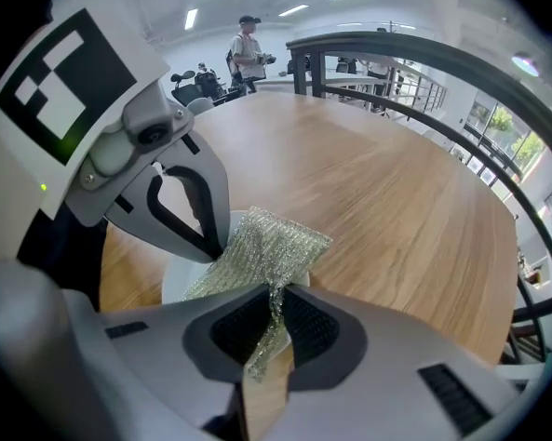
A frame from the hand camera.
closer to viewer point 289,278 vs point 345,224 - Point 289,278.
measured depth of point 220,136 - 0.334 m.
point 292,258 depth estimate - 0.116 m.
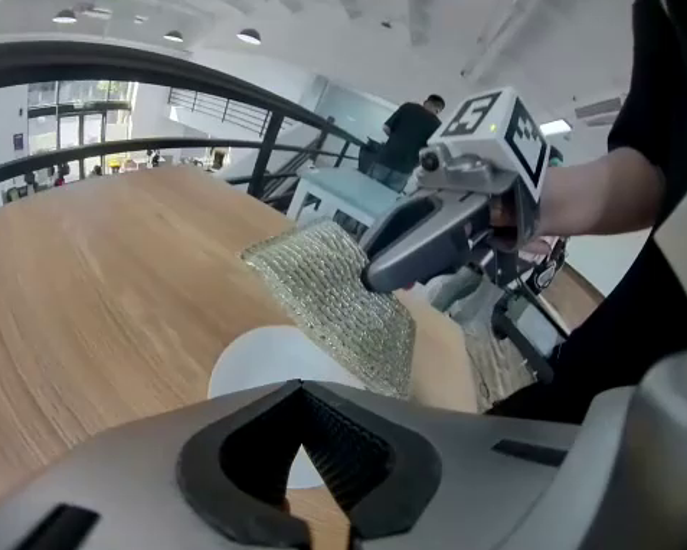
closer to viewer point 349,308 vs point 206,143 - Point 349,308.
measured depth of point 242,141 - 0.798 m.
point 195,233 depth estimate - 0.290 m.
